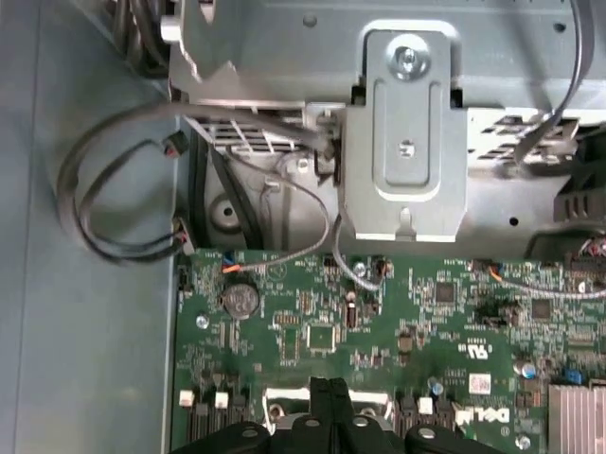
**The spot at pixel (491, 166) is how far from the camera?
A: 241 mm
B: 140 mm**
A

**What distance is there between the spot at pixel (491, 166) and the spot at pixel (244, 117)?
A: 426 mm
B: 275 mm
C: 177 mm**
C

**Where along the depth axis is the spot at pixel (329, 392), counting from the camera?
A: 131 mm
B: 237 mm**
A

**distance from camera to the spot at pixel (560, 412)?
A: 212 mm
B: 129 mm
C: 78 mm**
A

**depth of the spot at pixel (220, 92)
A: 84 mm
B: 151 mm
C: 271 mm**
B

**Quick check: how far is the spot at pixel (220, 92) from the spot at pixel (329, 392)?
A: 247 mm
B: 61 mm
C: 499 mm
D: 122 mm**
D

